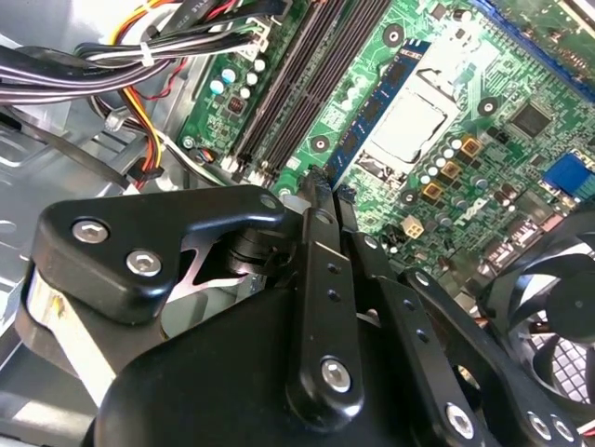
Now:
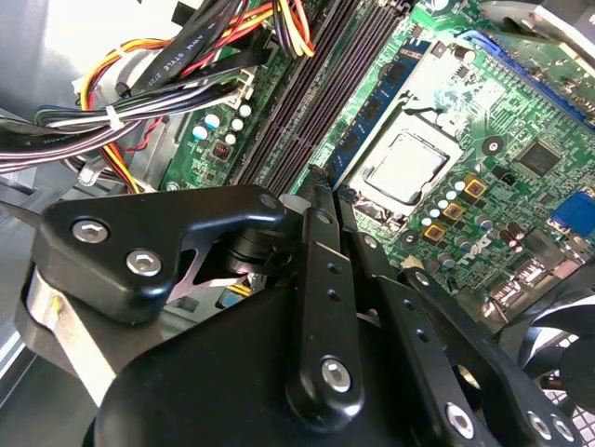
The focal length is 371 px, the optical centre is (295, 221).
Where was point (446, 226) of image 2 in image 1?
[444, 186]
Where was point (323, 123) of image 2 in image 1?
[331, 80]
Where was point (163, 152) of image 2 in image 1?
[180, 109]
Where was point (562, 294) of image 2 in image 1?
[550, 244]
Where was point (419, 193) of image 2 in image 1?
[419, 151]
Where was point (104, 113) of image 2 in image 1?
[138, 48]
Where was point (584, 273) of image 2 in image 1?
[569, 221]
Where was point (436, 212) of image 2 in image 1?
[434, 170]
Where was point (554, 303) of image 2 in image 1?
[542, 253]
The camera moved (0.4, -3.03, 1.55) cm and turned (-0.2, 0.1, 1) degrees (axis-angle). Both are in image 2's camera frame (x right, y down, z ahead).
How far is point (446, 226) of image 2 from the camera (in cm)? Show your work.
Match in image 1: (444, 186)
Lens distortion: small
Corrected for the turn = (444, 186) rotated by (0.2, -0.1, -1) degrees = (443, 182)
Shift in y = 182 − 226 = -44 px
Pixels from centre = 182 − 221 = -39 px
Depth = (focal length × move down − pixels from centre × move ahead) ÷ shift = (371 × (-3.03) − (-39) × 1.55) ÷ (-44) = (-1124.13 − (-60.45)) ÷ (-44) = -1063.68 ÷ (-44) = 24.2 cm
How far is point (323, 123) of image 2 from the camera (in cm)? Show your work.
Match in image 1: (331, 80)
Lens distortion: small
Corrected for the turn = (331, 80) rotated by (0.2, -0.1, -1) degrees = (328, 78)
Shift in y = 78 − 123 = -45 px
Pixels from centre = 78 − 221 = -143 px
Depth = (focal length × move down − pixels from centre × move ahead) ÷ shift = (371 × (-3.03) − (-143) × 1.55) ÷ (-45) = (-1124.13 − (-221.65)) ÷ (-45) = -902.48 ÷ (-45) = 20.1 cm
